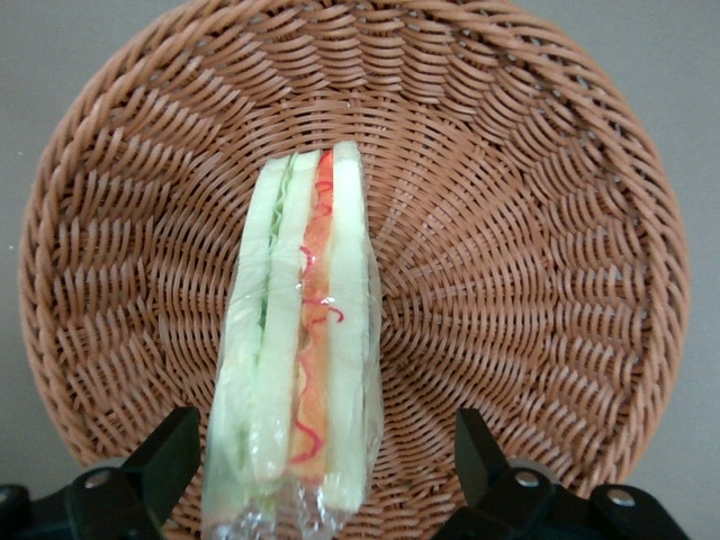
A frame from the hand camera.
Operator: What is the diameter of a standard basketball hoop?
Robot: 18 inches (about 46 cm)
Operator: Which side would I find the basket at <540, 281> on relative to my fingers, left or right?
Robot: right
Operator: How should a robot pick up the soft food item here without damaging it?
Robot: Grip it gently, without squeezing.
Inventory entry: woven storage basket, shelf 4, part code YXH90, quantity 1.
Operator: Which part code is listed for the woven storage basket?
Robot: The listed part code is YXH90.
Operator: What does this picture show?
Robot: A sandwich in clear plastic wrap lies in a round woven basket on a grey surface, with two black gripper jaws at the bottom edge.
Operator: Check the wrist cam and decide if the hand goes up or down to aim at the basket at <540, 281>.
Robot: up
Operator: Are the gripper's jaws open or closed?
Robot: Open
